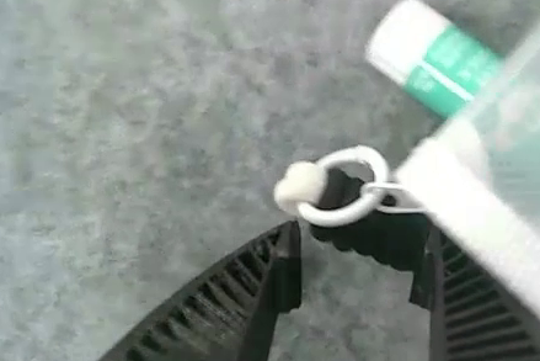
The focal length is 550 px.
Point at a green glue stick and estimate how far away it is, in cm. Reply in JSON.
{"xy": [439, 64], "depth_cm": 14.5}
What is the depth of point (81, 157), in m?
0.197
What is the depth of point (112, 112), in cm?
19.4
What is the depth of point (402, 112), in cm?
16.2
